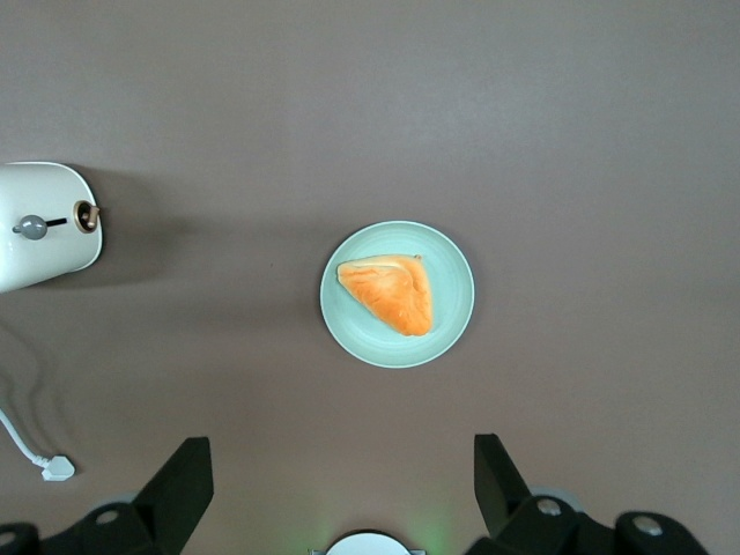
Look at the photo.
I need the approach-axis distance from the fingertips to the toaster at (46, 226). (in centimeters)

28.7 cm

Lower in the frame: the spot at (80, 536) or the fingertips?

the spot at (80, 536)

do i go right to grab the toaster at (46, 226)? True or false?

false

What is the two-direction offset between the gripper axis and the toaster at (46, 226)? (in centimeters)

left by 31.4 cm; up by 6.9 cm

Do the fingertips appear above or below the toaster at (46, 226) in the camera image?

below

